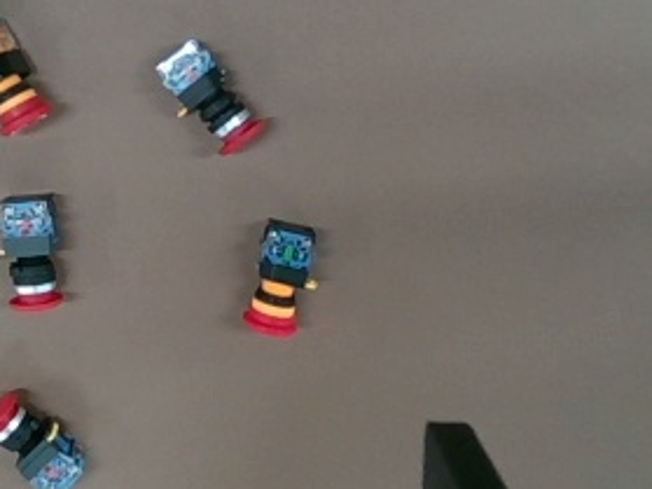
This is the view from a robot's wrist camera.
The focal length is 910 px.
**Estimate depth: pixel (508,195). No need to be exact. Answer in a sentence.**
The distance from the camera to pixel (508,195) is 663 millimeters.

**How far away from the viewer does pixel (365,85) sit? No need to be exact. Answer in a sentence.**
Along the camera's viewing axis, pixel (365,85) is 631 millimeters out.

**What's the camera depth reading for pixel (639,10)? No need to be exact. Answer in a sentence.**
The distance from the camera to pixel (639,10) comes out to 639 millimeters.

